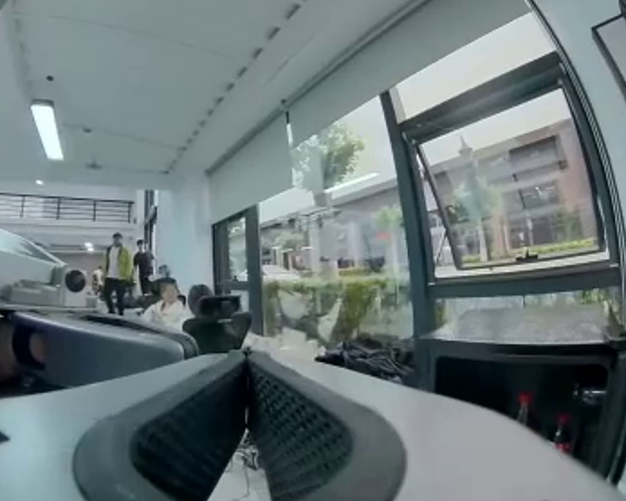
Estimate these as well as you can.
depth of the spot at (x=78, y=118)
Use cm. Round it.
199 cm
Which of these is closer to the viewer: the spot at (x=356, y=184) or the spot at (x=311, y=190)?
the spot at (x=356, y=184)
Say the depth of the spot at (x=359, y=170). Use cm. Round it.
179 cm
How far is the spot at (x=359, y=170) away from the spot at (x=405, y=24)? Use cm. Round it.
96 cm
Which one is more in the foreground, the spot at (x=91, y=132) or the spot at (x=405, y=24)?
the spot at (x=405, y=24)
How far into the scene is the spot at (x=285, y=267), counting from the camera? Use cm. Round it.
239 cm
